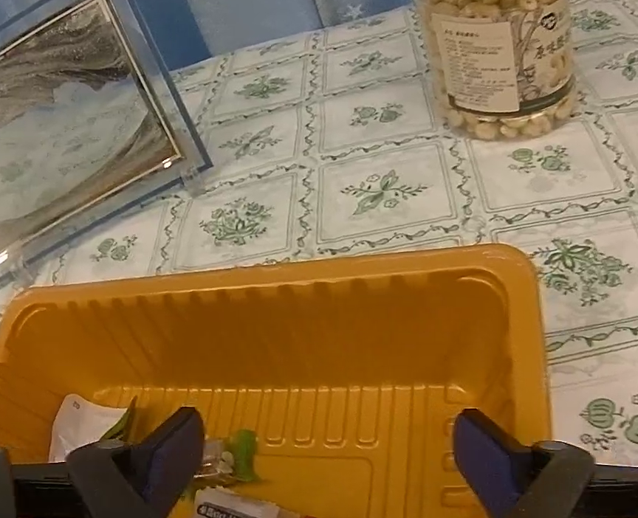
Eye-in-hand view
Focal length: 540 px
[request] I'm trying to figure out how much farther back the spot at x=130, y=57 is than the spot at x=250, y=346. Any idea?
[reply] 4 inches.
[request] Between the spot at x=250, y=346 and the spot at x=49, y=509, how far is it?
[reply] 7 inches.
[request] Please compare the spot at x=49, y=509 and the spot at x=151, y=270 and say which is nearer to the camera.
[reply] The spot at x=49, y=509.
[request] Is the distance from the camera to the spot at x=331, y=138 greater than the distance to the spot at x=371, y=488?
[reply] Yes.
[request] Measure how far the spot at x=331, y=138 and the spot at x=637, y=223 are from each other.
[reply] 9 inches.
